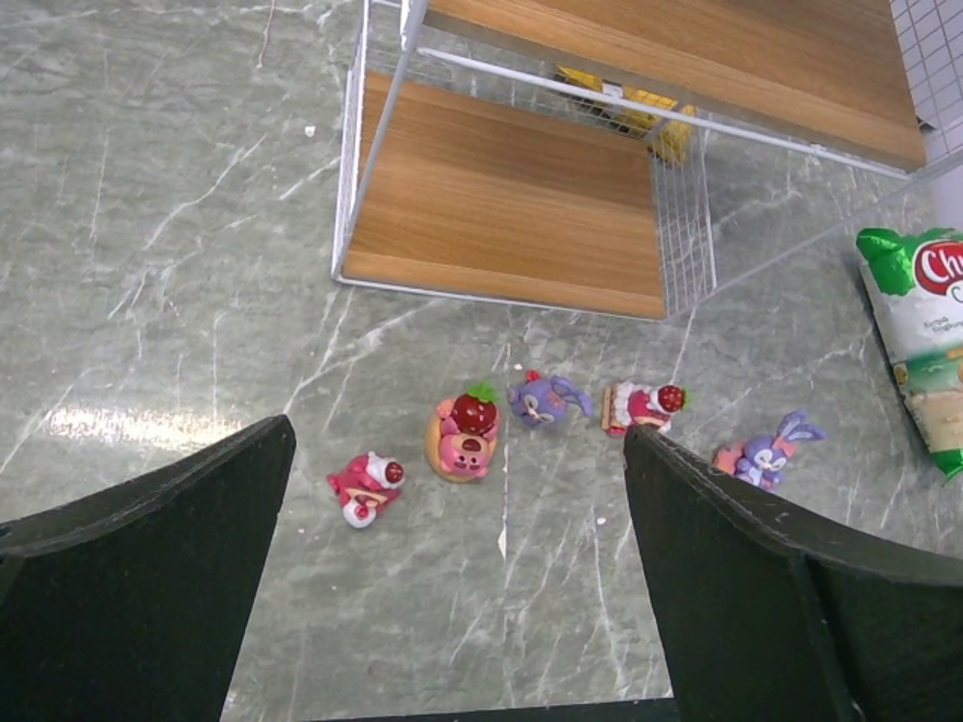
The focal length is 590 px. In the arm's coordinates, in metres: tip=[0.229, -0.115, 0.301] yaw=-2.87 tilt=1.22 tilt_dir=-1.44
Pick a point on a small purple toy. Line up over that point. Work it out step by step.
Small purple toy: at (539, 402)
Going straight down, the gripper lands at: (314, 506)
Offset right in the image ~ 0.147 m
Offset up in the image ~ 0.078 m
Image right, in the arm's axes = (cos(yaw), sin(yaw)) = (cos(-2.87), sin(-2.87)) = (-0.963, -0.268)
Image up, in the arm's axes = (-sin(yaw), cos(yaw)) = (0.268, -0.963)
Move = offset right * image right + offset up * image up = 0.147 * (-0.963, -0.268) + 0.078 * (0.268, -0.963) = (-0.121, -0.115) m
New position = tip + move = (0.229, -0.115) + (-0.121, -0.115) = (0.108, -0.230) m
Length of the move = sqrt((-0.121)**2 + (-0.115)**2) = 0.167 m
Lined up before moving (within 0.02 m)? 0.167 >= 0.02, so no
